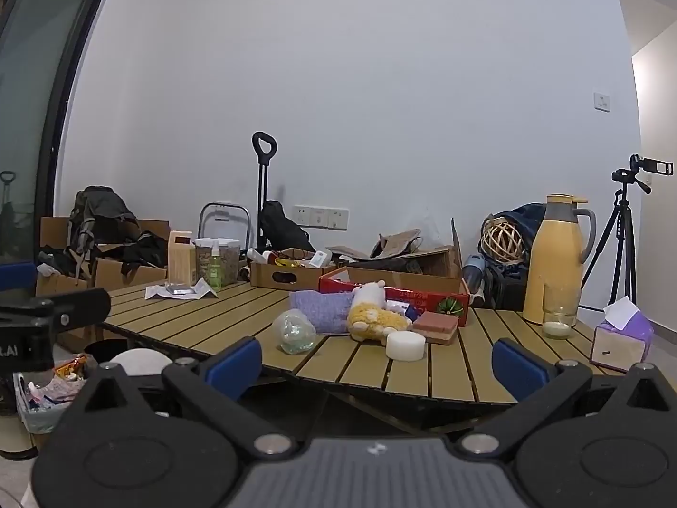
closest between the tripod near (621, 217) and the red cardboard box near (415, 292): The red cardboard box.
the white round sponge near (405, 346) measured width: 6cm.
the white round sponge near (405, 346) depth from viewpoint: 52cm.
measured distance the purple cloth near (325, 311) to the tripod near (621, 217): 114cm.
